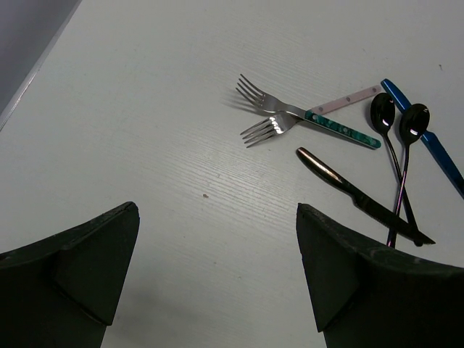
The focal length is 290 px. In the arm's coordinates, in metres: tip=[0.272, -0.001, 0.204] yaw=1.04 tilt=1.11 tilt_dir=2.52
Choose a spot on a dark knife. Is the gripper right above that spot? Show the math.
Dark knife: at (363, 201)
Going straight down, the gripper lands at: (195, 226)
Offset right in the picture ≈ 0.214 m
Offset up in the picture ≈ 0.032 m
Picture right, in the arm's axes = (cos(yaw), sin(yaw)) = (cos(1.04), sin(1.04)) = (0.506, 0.862)
Picture up, in the arm's axes = (-sin(yaw), cos(yaw)) = (-0.862, 0.506)
Move = offset right * picture right + offset up * picture up = 0.214 * (0.506, 0.862) + 0.032 * (-0.862, 0.506) = (0.081, 0.201) m
New position = tip + move = (0.272, -0.001) + (0.081, 0.201) = (0.353, 0.200) m
Length of the move = sqrt(0.081^2 + 0.201^2) = 0.217 m
Lined up (within 0.02 m)? 0.217 >= 0.02, so no
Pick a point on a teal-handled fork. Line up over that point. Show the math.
Teal-handled fork: at (264, 101)
Going straight down, the gripper lands at: (195, 226)
Offset right in the picture ≈ 0.086 m
Offset up in the picture ≈ 0.160 m
Picture right, in the arm's axes = (cos(yaw), sin(yaw)) = (cos(1.04), sin(1.04)) = (0.506, 0.862)
Picture up, in the arm's axes = (-sin(yaw), cos(yaw)) = (-0.862, 0.506)
Move = offset right * picture right + offset up * picture up = 0.086 * (0.506, 0.862) + 0.160 * (-0.862, 0.506) = (-0.094, 0.155) m
New position = tip + move = (0.272, -0.001) + (-0.094, 0.155) = (0.178, 0.154) m
Length of the move = sqrt((-0.094)^2 + 0.155^2) = 0.181 m
Lined up to begin with (within 0.02 m)? 0.181 >= 0.02, so no
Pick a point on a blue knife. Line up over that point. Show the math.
Blue knife: at (429, 138)
Going straight down, the gripper lands at: (195, 226)
Offset right in the picture ≈ 0.323 m
Offset up in the picture ≈ 0.123 m
Picture right, in the arm's axes = (cos(yaw), sin(yaw)) = (cos(1.04), sin(1.04)) = (0.506, 0.862)
Picture up, in the arm's axes = (-sin(yaw), cos(yaw)) = (-0.862, 0.506)
Move = offset right * picture right + offset up * picture up = 0.323 * (0.506, 0.862) + 0.123 * (-0.862, 0.506) = (0.057, 0.341) m
New position = tip + move = (0.272, -0.001) + (0.057, 0.341) = (0.329, 0.340) m
Length of the move = sqrt(0.057^2 + 0.341^2) = 0.346 m
Lined up to begin with (within 0.02 m)? 0.346 >= 0.02, so no
